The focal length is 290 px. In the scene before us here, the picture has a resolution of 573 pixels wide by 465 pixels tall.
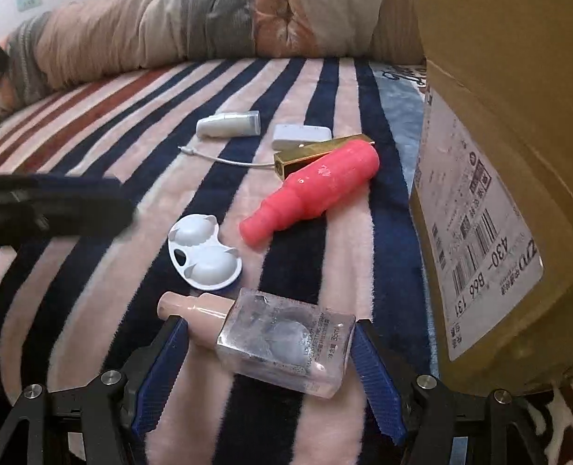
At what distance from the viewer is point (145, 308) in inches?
5.45

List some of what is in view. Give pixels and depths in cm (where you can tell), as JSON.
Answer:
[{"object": "cardboard box", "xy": [514, 155]}, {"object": "pink bottle", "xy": [313, 192], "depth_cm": 17.6}, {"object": "striped bed", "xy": [304, 89], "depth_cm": 37.2}, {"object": "clear bottle", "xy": [284, 343]}]

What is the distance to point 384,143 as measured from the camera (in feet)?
0.86

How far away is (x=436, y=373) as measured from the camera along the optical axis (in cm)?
11.7

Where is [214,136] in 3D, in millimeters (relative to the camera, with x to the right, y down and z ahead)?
(-70, -95, 268)

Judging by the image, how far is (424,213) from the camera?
6.50 inches

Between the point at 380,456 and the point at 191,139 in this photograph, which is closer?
the point at 380,456

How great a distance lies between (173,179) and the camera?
0.724 feet

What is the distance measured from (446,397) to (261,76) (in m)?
0.49

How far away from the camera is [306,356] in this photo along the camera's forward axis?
9.8 centimetres

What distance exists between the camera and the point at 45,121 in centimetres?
38.2

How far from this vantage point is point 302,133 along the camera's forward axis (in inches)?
9.89

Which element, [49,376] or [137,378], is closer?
[137,378]

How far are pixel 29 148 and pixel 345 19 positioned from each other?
0.60m

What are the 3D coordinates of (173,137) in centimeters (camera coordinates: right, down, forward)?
(-11.6, -10.1, 27.3)

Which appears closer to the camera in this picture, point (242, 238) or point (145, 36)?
point (242, 238)

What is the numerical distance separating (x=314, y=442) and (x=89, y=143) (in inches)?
14.80

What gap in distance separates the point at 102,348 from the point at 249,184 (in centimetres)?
15.2
